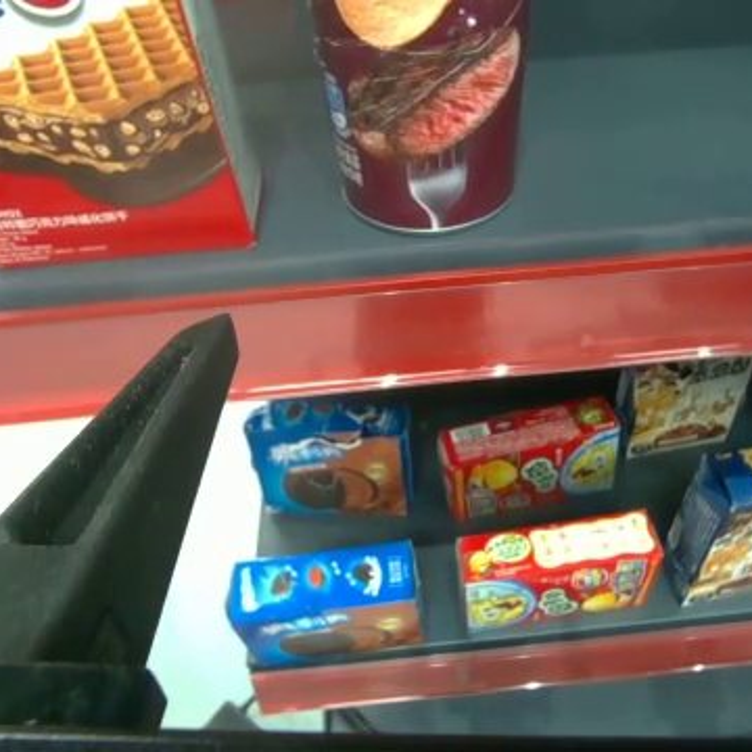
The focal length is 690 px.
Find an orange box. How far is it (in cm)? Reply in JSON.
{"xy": [552, 571], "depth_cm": 46.7}
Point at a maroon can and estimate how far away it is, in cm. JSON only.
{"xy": [420, 59], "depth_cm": 19.4}
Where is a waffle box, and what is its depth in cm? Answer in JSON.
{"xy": [59, 118], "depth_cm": 19.3}
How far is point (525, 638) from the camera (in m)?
0.504
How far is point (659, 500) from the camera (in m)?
0.568
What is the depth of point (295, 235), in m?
0.235
